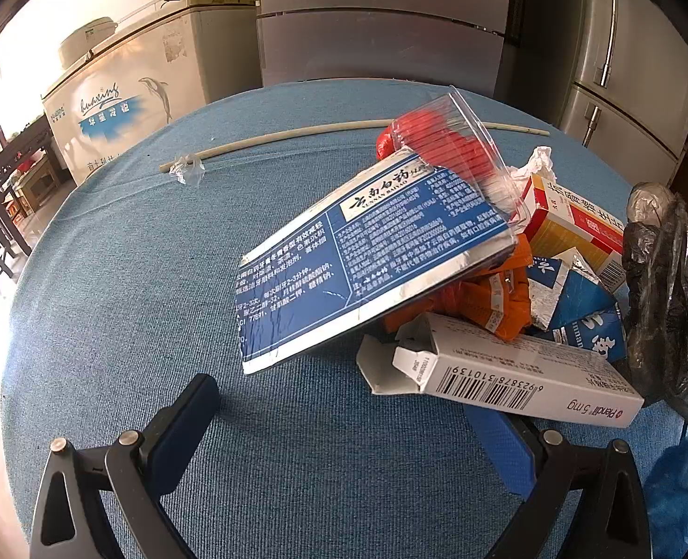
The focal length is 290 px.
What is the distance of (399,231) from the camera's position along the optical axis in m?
0.088

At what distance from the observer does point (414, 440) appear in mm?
104

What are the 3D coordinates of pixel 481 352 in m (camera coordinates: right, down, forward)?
(0.044, 0.023, 0.082)

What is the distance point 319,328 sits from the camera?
0.089 m

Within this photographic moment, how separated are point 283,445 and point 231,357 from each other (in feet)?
0.160

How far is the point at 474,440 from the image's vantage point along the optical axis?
0.337ft

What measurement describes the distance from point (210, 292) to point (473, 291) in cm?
13.3

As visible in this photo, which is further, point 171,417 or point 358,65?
point 358,65

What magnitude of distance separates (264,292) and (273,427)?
2.26 inches

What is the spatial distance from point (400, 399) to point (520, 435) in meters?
0.058

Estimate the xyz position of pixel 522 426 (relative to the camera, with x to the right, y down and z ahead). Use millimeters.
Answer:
(59, 47, 72)

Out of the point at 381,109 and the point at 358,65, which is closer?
the point at 381,109

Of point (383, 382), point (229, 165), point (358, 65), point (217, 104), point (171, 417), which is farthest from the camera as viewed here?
point (358, 65)

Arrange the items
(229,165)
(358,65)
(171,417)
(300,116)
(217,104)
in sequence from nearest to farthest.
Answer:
(171,417)
(229,165)
(300,116)
(217,104)
(358,65)

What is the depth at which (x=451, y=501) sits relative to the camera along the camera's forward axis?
86 mm

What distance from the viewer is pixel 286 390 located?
118 mm

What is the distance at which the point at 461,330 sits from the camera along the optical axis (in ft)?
0.303

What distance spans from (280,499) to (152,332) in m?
0.111

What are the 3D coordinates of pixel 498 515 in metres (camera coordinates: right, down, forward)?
(0.068, 0.100, 0.078)

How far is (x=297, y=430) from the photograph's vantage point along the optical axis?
0.350ft

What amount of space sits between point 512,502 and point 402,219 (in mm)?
130

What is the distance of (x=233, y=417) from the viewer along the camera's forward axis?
10.9cm

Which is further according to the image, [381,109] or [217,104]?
[217,104]
